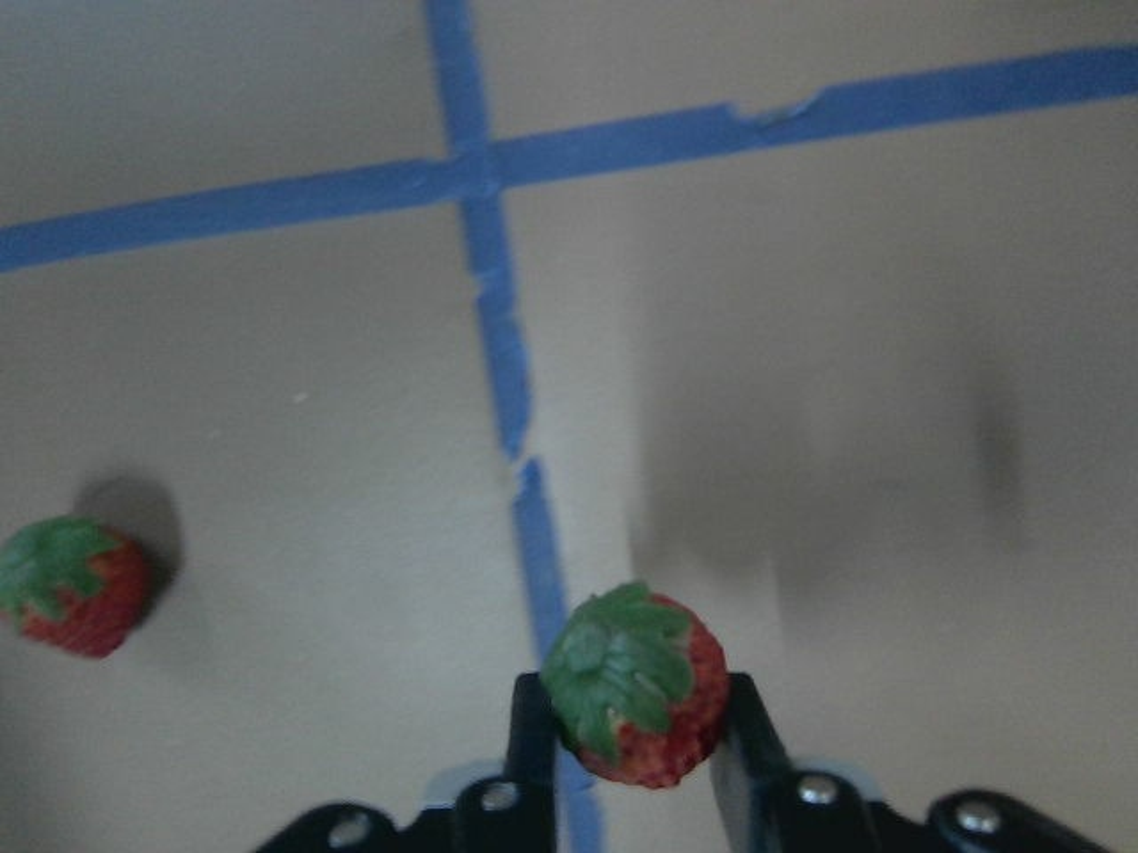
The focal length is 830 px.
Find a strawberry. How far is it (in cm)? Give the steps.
Pixel: (633, 670)
Endpoints: (569, 620), (705, 756)
Size in the image = sqrt((705 - 569)^2 + (756 - 620)^2) = 192 px
Physical size ≈ 3.0 cm
Distance = focal length * physical size / size in the image = 830 * 3.0 / 192 = 13.0 cm
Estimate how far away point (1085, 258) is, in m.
0.159
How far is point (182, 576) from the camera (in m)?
0.208
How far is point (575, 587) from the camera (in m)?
0.191
